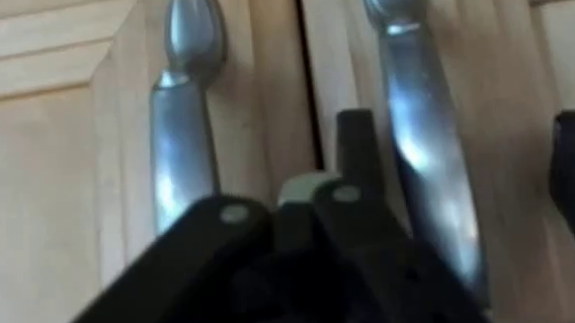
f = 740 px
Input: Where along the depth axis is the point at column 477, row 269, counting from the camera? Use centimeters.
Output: 14.6cm from the camera.
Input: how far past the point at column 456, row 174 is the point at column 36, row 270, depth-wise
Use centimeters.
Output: 4.4cm behind.
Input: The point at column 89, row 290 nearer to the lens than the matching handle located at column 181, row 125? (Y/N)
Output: N.
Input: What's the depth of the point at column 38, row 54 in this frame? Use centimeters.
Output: Its depth is about 20.1cm.
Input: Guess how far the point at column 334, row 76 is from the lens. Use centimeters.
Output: It's roughly 17.9cm from the lens.
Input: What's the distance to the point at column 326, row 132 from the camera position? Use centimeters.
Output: 17.7cm, roughly.
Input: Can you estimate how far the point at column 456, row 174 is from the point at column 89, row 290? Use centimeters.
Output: My estimate is 9.6cm.
